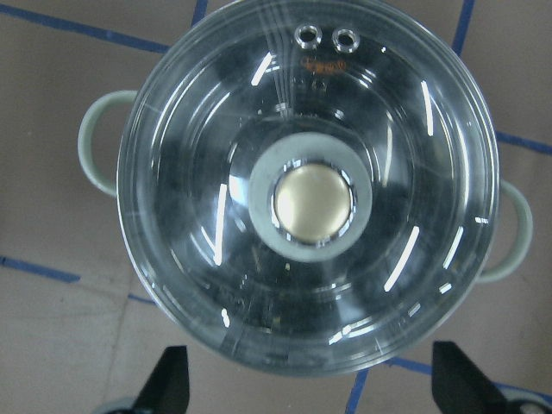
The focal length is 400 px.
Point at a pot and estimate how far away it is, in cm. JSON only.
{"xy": [305, 191], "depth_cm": 19.7}
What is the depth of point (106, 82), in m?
0.38
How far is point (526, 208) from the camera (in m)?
0.26
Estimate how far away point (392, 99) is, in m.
0.29
